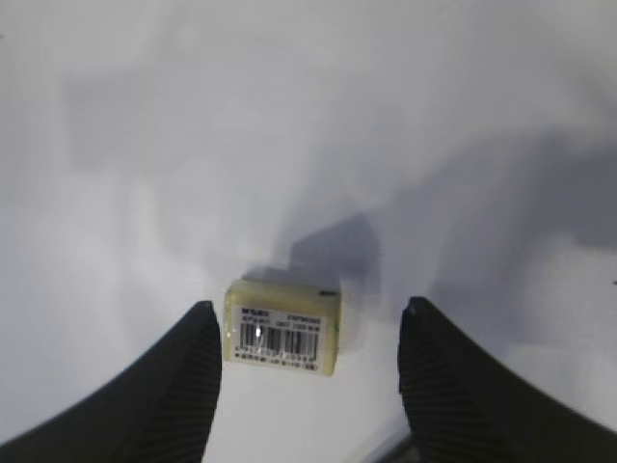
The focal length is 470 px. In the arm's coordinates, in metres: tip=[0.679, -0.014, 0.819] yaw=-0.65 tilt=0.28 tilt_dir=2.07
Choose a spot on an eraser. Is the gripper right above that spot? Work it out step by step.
Eraser: pixel (282, 329)
Spot straight below the gripper: (314, 295)
Gap right in the picture ≈ -0.008 m
Gap up in the picture ≈ -0.010 m
Picture right, in the arm's axes = (cos(yaw), sin(yaw)) = (cos(-0.65), sin(-0.65)) = (0.796, -0.605)
Picture up, in the arm's axes = (-sin(yaw), cos(yaw)) = (0.605, 0.796)
Move = gap right * picture right + gap up * picture up = -0.008 * (0.796, -0.605) + (-0.010) * (0.605, 0.796) = (-0.012, -0.003) m
New position = tip + move = (0.679, -0.014) + (-0.012, -0.003) = (0.667, -0.017) m
Distance to move = sqrt((-0.012)^2 + (-0.003)^2) = 0.012 m
Lined up (within 0.02 m)? 0.012 < 0.02, so yes
